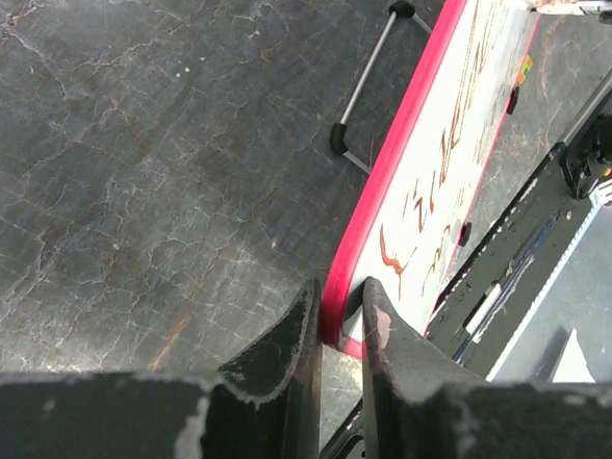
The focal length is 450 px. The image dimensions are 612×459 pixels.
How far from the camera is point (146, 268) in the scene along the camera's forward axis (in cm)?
29.4

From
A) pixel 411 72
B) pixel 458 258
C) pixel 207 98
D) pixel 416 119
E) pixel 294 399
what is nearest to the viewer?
pixel 294 399

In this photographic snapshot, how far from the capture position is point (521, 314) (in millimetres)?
506

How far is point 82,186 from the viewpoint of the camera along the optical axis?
274mm

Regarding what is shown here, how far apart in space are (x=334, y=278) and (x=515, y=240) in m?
0.442

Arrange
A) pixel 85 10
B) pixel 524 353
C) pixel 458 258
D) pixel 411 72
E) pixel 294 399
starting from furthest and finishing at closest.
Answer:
pixel 524 353
pixel 458 258
pixel 411 72
pixel 85 10
pixel 294 399

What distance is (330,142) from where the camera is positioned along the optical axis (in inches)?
14.20

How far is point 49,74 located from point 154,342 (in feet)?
0.556

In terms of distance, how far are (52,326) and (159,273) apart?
0.065m

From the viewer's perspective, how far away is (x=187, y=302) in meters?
0.308

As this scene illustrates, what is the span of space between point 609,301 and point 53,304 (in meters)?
0.694

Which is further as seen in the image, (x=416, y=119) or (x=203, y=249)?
(x=203, y=249)

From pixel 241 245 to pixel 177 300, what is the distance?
57 millimetres

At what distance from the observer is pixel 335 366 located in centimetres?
37.4

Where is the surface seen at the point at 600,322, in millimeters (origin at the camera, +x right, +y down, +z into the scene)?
(425, 134, 611)

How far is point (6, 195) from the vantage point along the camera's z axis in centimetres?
25.5

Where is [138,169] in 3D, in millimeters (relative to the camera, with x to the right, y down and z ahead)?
(-103, -37, 289)

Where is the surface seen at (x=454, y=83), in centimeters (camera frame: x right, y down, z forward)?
(5.3, -5.3, 15.8)

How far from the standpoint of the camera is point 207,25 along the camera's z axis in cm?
30.7

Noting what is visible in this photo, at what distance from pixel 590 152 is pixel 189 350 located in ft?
1.800

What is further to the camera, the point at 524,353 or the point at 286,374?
the point at 524,353

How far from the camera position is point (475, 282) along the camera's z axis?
1.517 feet

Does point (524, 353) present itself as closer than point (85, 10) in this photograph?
No
